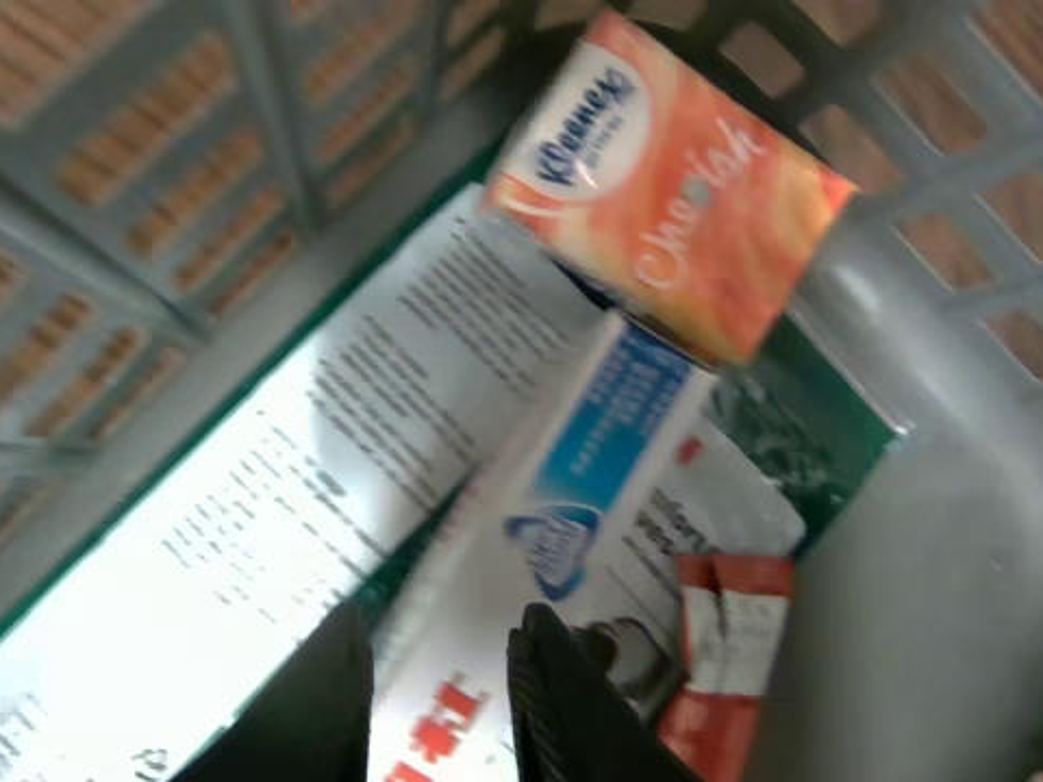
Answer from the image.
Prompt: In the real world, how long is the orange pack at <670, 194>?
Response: 73 millimeters

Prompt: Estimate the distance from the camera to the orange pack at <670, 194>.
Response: 160 millimeters

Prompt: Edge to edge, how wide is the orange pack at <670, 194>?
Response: 50 millimeters

